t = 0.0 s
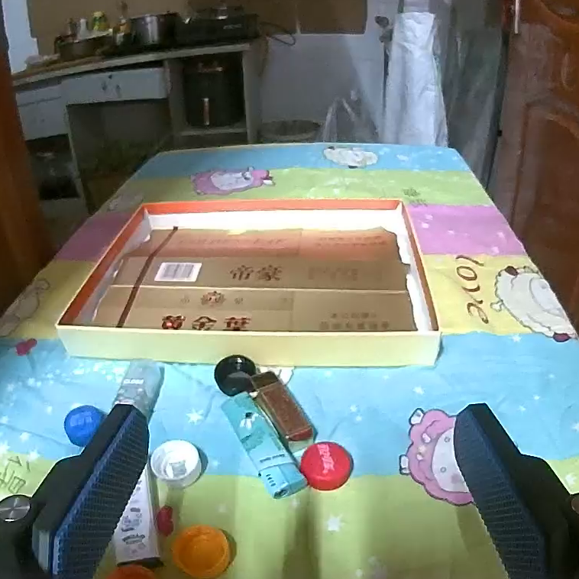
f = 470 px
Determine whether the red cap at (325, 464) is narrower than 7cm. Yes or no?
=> yes
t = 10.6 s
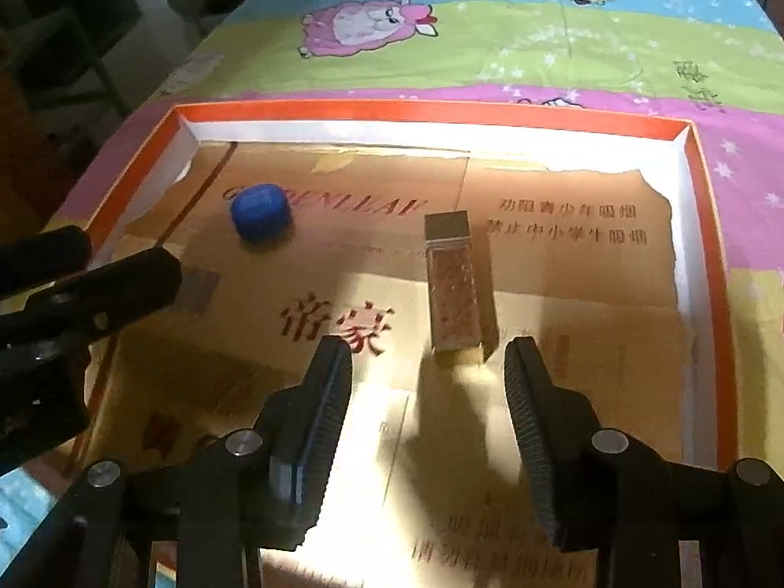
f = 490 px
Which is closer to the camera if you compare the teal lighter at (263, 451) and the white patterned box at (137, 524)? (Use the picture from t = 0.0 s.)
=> the white patterned box
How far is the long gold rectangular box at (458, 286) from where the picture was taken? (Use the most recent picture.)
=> 18cm
